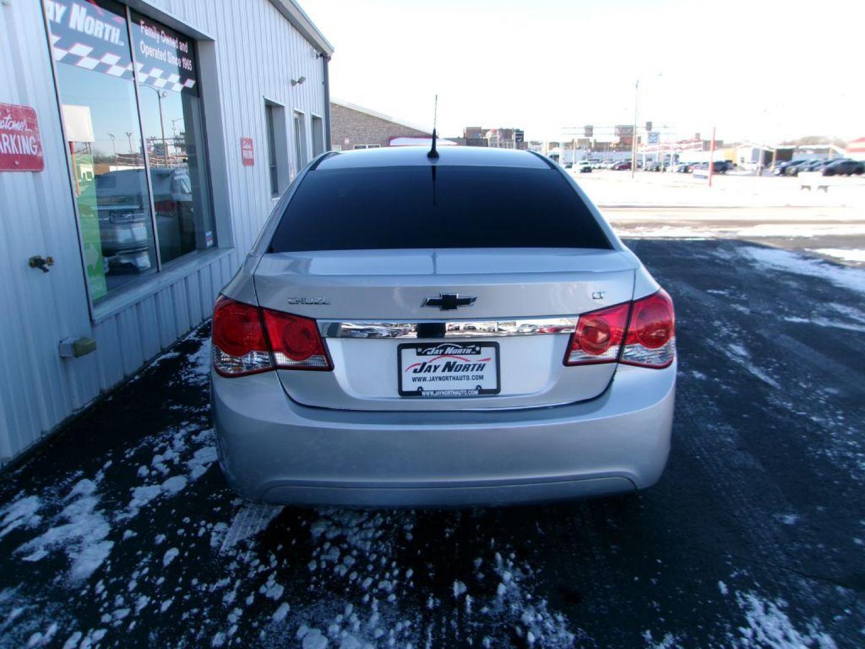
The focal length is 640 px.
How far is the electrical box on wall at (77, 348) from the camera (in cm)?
393.4
